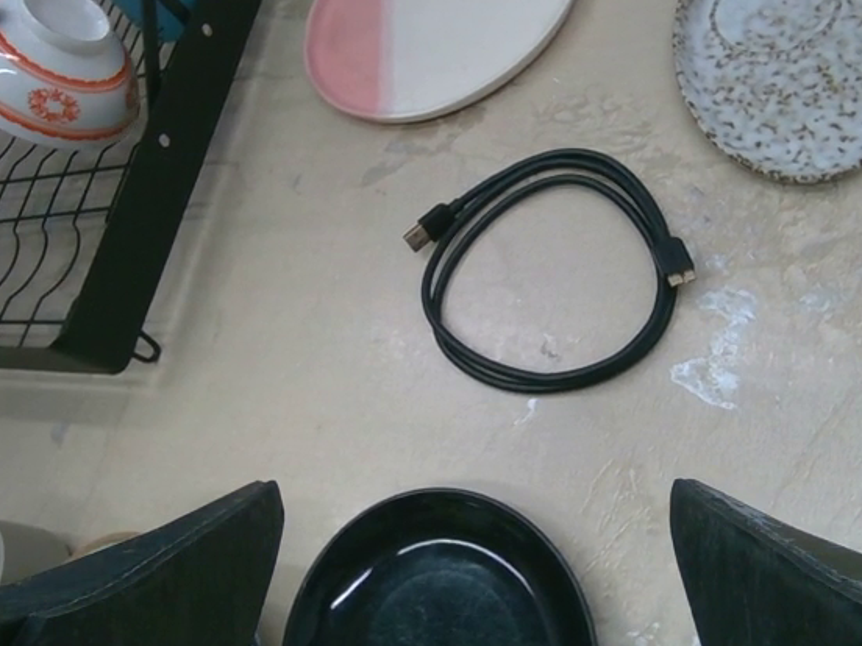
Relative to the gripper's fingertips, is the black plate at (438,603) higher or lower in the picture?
lower

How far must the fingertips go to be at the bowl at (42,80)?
404 millimetres

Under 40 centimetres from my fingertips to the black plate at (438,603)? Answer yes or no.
yes

